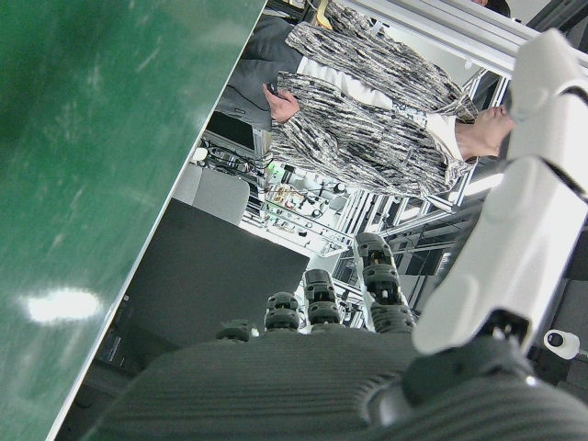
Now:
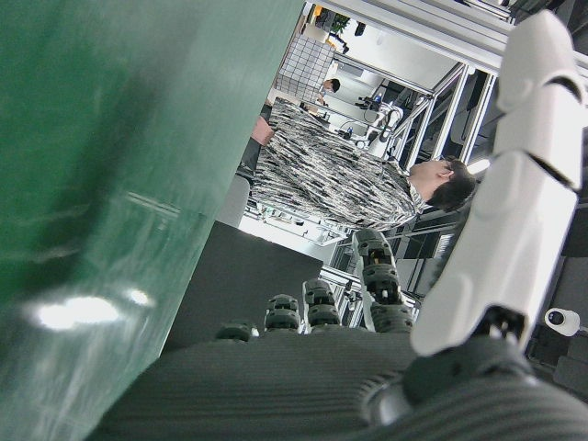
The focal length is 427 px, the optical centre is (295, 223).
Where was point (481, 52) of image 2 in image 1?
[479, 46]
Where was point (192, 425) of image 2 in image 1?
on the gripper
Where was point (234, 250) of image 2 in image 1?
[219, 241]
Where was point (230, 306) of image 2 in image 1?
[211, 298]
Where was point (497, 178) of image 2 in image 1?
moved
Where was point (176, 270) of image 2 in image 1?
[122, 226]
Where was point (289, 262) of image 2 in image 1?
[274, 256]
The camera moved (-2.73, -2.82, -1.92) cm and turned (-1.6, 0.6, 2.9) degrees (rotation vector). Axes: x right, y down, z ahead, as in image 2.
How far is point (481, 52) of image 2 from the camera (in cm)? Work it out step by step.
In image 1: (479, 46)
Lens distortion: small
With the camera's turn undone = (479, 46) rotated by (1.6, -0.6, -2.9) degrees = (466, 24)
Parallax in y = 24 - 52 = -28 px
Pixels from centre = 24 - 223 = -199 px
Depth = (focal length * move down - pixels from centre * move ahead) / parallax = (427 * (-2.82) - (-199) * (-1.92)) / (-28) = (-1204.14 - 382.08) / (-28) = -1586.22 / (-28) = 56.7 cm
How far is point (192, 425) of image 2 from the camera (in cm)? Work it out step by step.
In image 1: it moves with the camera, so can't triangulate
Depth: about 7.3 cm
